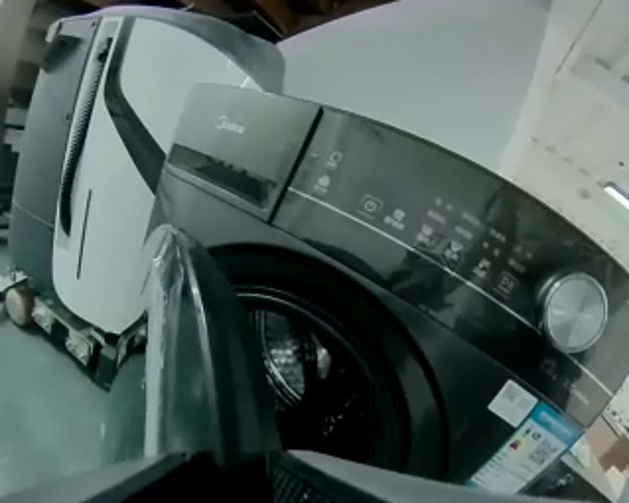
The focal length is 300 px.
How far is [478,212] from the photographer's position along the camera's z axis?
25.3cm

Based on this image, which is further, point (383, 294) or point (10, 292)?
point (10, 292)

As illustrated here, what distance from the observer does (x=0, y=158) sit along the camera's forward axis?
86.7cm

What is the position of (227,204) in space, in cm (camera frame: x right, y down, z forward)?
(-9.6, -5.6, 33.2)

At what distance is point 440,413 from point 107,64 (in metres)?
0.848

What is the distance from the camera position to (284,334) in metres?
0.341

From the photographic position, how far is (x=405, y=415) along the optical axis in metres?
0.275

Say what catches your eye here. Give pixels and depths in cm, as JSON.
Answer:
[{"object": "white wheeled appliance", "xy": [91, 176], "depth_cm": 55.5}]

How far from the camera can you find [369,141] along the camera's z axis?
11.09 inches

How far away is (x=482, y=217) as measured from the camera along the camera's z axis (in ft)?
0.826

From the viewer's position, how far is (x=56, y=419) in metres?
0.503

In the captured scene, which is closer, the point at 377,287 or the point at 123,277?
the point at 377,287

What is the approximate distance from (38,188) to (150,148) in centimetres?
38.2

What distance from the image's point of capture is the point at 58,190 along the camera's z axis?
566mm

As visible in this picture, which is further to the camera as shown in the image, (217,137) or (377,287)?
(217,137)

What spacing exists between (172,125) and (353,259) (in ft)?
1.647

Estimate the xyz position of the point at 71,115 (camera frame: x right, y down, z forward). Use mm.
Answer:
(-542, -359, 542)

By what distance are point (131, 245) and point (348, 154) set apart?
1.731 ft
